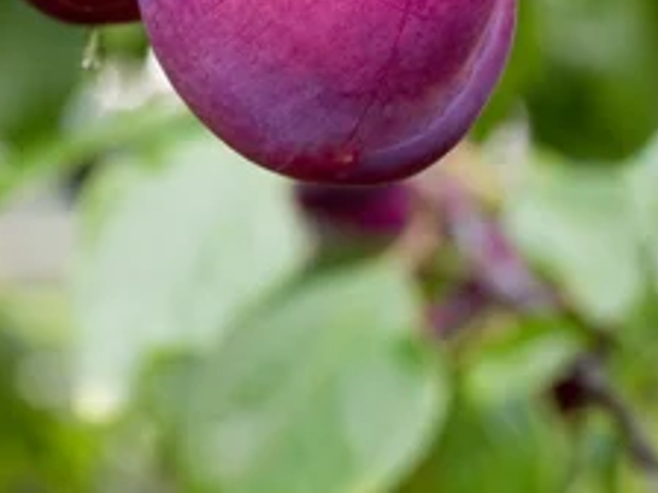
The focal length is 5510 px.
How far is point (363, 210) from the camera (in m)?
1.05
